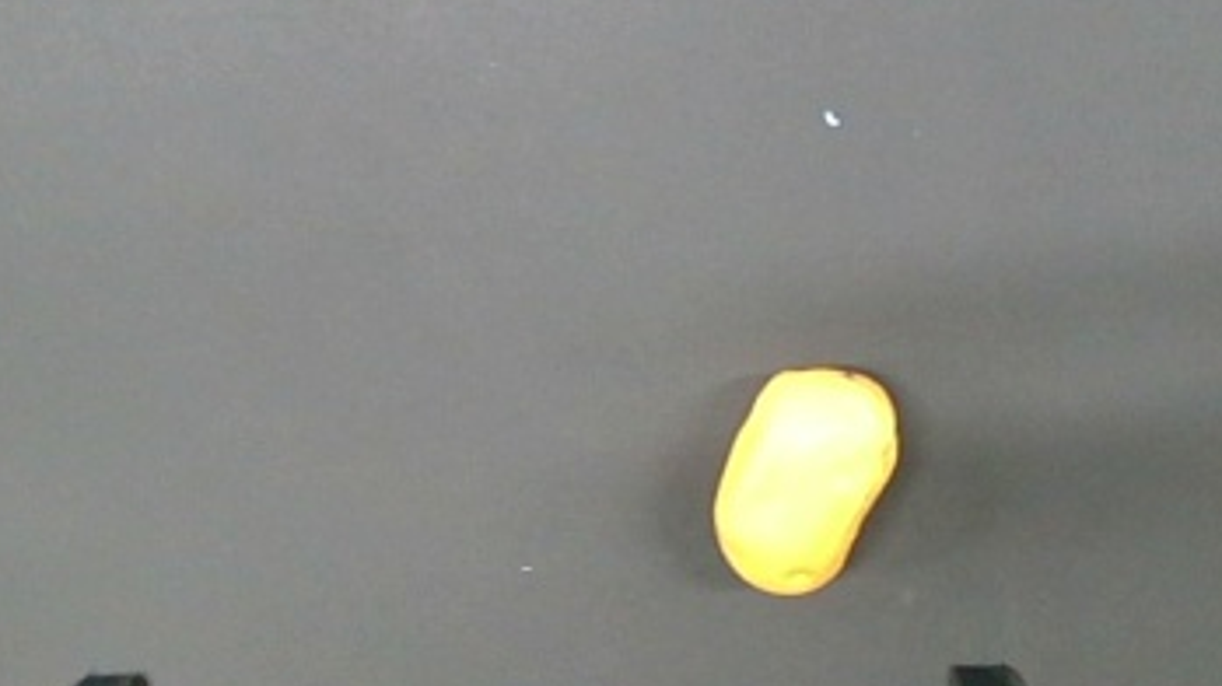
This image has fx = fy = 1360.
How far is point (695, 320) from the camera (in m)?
0.56
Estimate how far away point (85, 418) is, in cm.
57.5
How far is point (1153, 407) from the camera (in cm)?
55.0
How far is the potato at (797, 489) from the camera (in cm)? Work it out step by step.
True size ≈ 9.6 cm
Endpoints: (750, 585), (856, 373)
Size in the image = √((856 − 750)² + (585 − 373)²) = 237 px
Distance from the camera = focal length × true size / size in the image = 1360 × 9.6 / 237 = 55.1 cm
